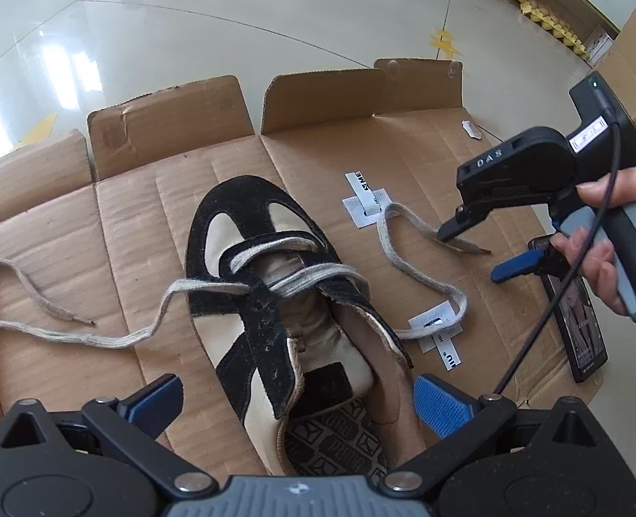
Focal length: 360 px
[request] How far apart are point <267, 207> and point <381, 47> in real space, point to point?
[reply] 0.369 metres.
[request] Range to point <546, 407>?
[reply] 0.273 metres.
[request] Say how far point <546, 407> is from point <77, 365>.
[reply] 0.403 metres.
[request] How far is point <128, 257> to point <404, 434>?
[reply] 0.222 metres.
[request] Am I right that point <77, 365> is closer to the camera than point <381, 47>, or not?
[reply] Yes.
